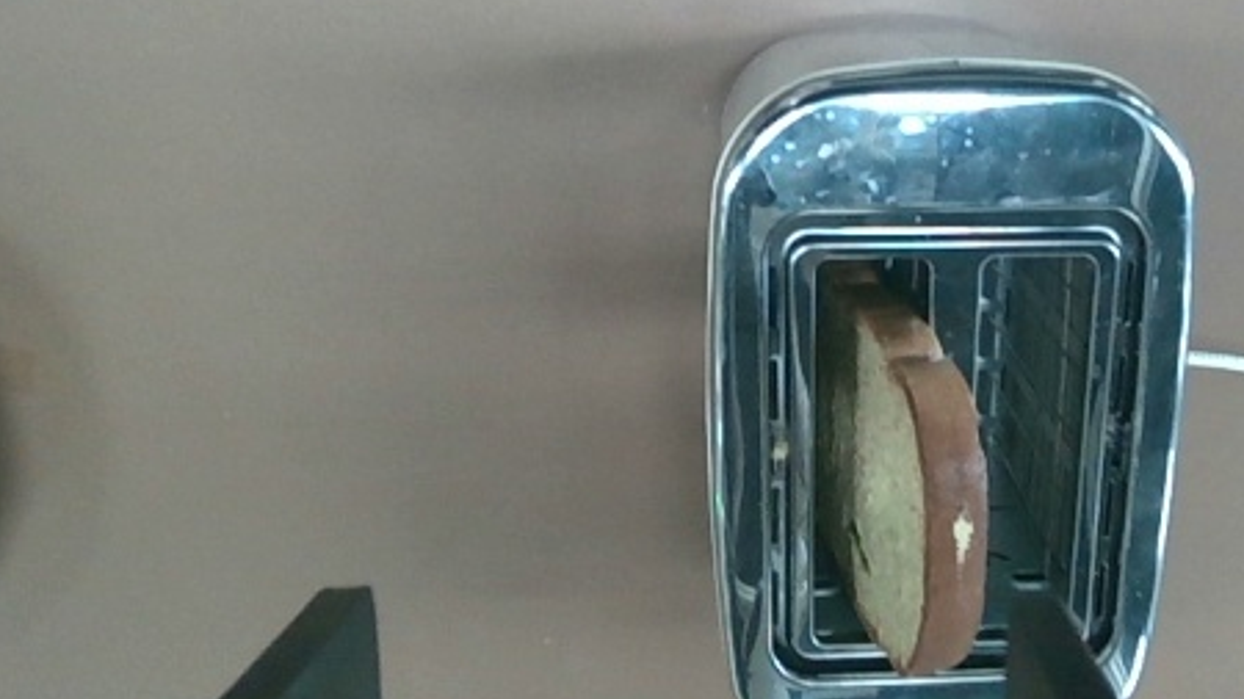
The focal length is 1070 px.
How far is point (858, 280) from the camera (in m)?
0.359
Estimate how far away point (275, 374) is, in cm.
52.8
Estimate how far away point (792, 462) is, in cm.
35.2
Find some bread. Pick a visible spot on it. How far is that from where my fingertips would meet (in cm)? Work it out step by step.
Where the fingertips would meet: pixel (705, 620), depth ≈ 16.4 cm
Bread: pixel (899, 460), depth ≈ 31.4 cm
Forward = object depth - fingertip depth = 31.4 - 16.4 = 15.0 cm
Right of the fingertips ≈ 4.7 cm
Down from the fingertips ≈ 0.7 cm
Total distance = √(forward² + right² + down²) = √(15.0² + 4.7² + 0.7²) = 15.7 cm
